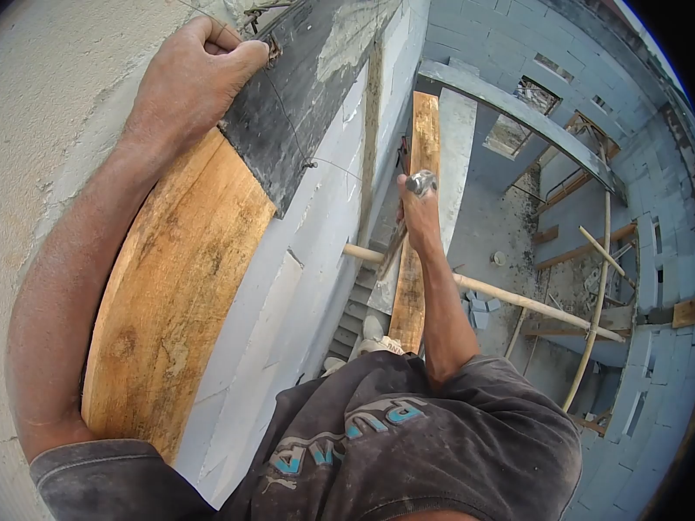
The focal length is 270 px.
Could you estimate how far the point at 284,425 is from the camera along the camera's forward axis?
0.880 ft

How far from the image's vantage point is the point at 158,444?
19.6 cm

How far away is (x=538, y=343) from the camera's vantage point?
3.34m

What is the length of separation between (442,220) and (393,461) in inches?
54.58

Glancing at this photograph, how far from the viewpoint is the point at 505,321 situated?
3.02 meters

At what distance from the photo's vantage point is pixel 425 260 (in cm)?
42.1

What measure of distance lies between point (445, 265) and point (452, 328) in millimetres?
99

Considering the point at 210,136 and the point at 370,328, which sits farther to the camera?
the point at 370,328

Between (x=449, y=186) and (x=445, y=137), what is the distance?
0.43 meters

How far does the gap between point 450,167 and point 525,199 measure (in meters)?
2.90

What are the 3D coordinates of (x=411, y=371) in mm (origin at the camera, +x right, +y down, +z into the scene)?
(125, 205, 460)

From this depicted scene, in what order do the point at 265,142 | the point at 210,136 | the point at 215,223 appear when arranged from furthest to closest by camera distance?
1. the point at 265,142
2. the point at 215,223
3. the point at 210,136

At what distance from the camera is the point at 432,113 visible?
145.1 cm

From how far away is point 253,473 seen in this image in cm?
16.6

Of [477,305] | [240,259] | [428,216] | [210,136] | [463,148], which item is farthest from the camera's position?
[477,305]

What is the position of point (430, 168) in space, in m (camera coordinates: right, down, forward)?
(0.479, -0.516, 1.396)

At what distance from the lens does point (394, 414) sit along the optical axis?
0.23 metres

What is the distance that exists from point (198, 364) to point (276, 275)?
0.26 m

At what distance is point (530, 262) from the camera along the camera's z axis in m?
3.20

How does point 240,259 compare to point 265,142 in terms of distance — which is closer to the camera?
point 265,142

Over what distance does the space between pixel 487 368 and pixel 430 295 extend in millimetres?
150

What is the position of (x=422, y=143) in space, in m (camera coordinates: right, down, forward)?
(0.459, -0.689, 1.434)
